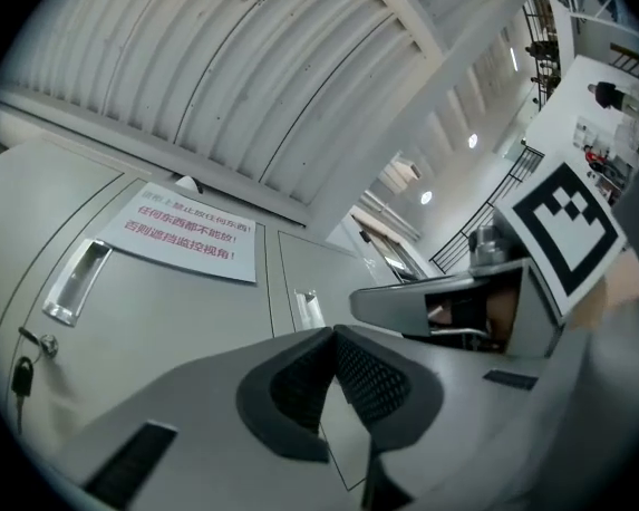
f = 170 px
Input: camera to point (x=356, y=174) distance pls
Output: In this image, the depth of point (x=356, y=174) is roughly 117.1 cm.
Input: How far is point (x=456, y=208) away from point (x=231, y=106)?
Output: The actual distance between point (x=456, y=208) and point (x=231, y=106) is close to 666.1 cm.
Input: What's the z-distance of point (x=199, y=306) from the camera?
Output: The camera is separated from point (x=199, y=306) by 16.1 cm.
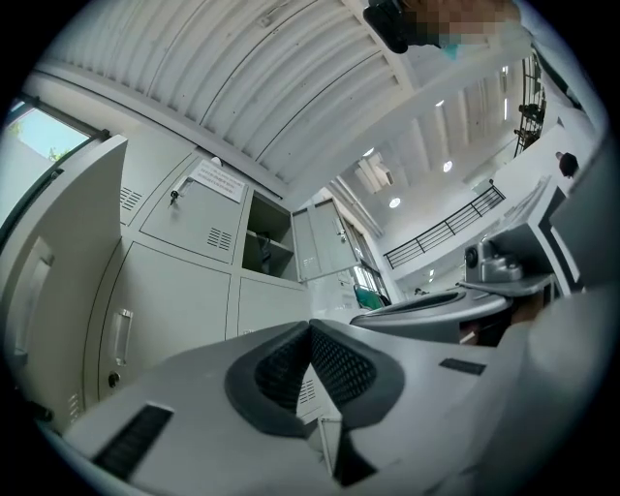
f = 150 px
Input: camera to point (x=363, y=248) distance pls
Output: In this image, the depth of point (x=363, y=248) is roughly 516.2 cm.
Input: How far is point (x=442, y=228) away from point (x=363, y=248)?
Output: The actual distance between point (x=442, y=228) and point (x=363, y=248) is close to 344.2 cm.
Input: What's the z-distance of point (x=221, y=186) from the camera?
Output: The camera is separated from point (x=221, y=186) by 49.7 cm.
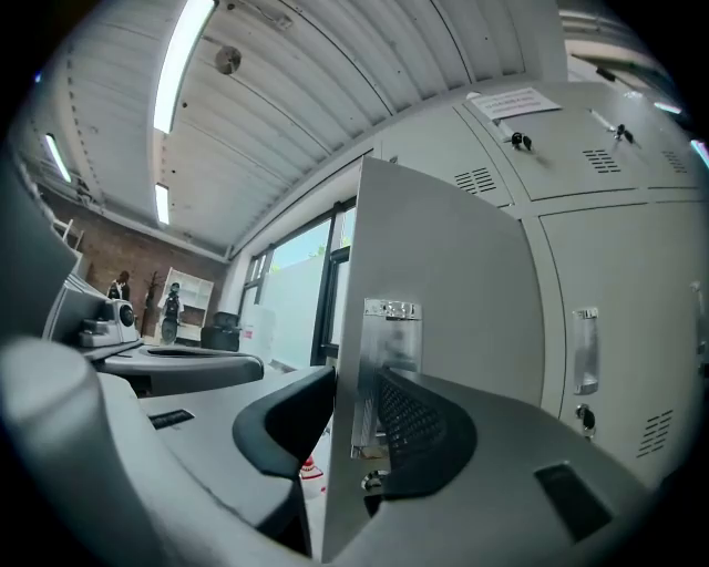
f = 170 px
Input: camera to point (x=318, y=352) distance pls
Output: In this image, the depth of point (x=318, y=352) is roughly 133.7 cm.
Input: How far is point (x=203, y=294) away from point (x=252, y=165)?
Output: The actual distance between point (x=203, y=294) and point (x=252, y=165) is close to 326.0 cm.
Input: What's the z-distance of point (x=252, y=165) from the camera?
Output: The camera is separated from point (x=252, y=165) by 157.1 cm.
